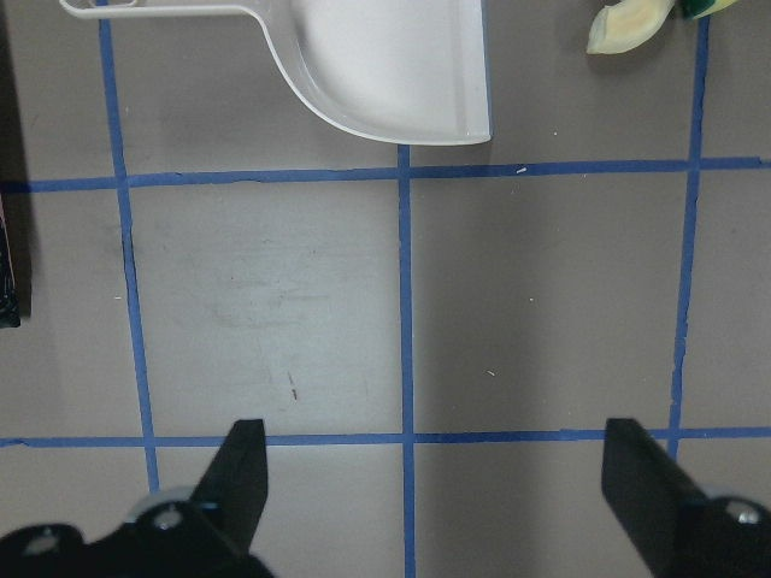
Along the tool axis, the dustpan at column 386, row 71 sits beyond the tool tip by 32.8 cm.
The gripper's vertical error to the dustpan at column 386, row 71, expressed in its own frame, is 14.8 cm up.
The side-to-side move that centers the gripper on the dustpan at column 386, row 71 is 2.6 cm to the left.
